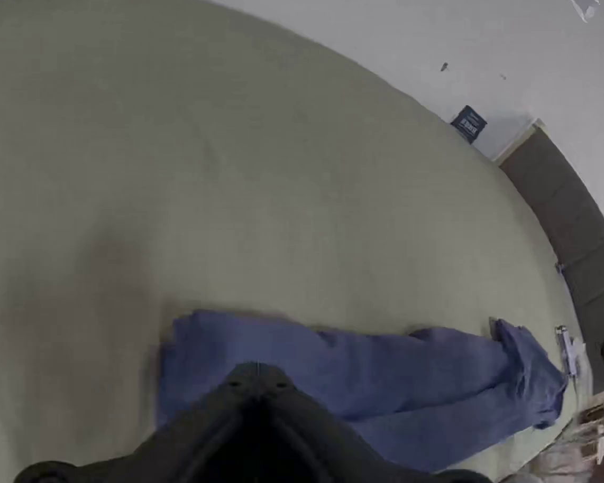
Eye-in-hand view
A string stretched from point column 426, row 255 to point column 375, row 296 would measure 0.144 m.
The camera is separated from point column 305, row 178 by 0.348 m.
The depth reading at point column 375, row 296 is 0.306 m.
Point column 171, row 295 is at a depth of 0.198 m.
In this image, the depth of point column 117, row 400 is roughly 0.142 m.
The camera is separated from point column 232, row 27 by 0.580 m.
